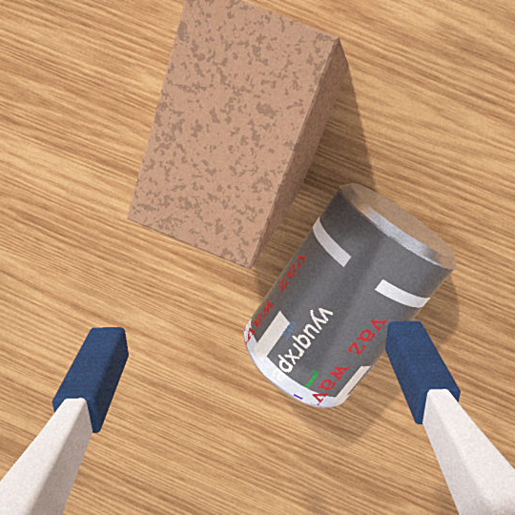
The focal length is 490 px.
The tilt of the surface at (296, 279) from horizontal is 55 deg.
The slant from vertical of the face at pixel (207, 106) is 90 deg.
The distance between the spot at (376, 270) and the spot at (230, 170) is 0.11m.
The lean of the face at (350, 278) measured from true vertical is 74 deg.
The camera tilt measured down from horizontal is 69 deg.
